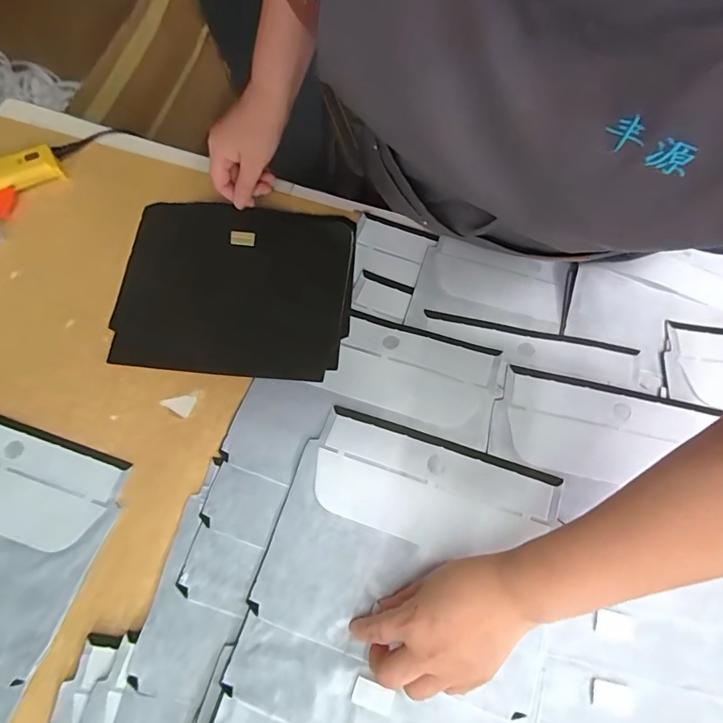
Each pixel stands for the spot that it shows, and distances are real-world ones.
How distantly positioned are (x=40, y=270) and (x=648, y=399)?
68.6cm

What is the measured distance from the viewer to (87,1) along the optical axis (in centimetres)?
117.3

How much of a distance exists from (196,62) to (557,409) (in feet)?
3.456

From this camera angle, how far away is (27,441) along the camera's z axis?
0.483m

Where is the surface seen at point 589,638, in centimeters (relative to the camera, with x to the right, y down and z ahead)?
(19.9, 23.8, 37.7)

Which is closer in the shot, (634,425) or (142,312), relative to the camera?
(634,425)

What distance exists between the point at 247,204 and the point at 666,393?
0.501 m

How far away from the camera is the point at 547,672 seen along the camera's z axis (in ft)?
1.213

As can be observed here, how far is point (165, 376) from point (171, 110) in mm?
732

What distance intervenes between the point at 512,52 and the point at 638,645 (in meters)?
0.455

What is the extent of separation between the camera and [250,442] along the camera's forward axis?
468mm

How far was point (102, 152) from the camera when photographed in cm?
59.3

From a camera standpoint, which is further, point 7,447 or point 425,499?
point 7,447

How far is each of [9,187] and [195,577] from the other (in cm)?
49.4

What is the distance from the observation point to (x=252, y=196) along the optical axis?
1.716 feet

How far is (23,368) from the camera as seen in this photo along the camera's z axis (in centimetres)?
51.9

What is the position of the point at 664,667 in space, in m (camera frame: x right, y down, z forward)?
(0.258, 0.258, 0.366)

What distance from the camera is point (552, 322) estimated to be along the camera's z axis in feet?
1.596

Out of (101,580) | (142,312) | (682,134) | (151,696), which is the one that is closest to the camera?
(682,134)

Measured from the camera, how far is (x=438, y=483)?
1.381ft

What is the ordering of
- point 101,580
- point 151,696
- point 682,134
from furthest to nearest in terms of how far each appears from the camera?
point 101,580
point 151,696
point 682,134

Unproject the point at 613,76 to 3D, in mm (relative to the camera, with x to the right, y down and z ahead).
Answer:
(105, -118, 176)

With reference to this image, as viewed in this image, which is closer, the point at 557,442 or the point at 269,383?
the point at 557,442
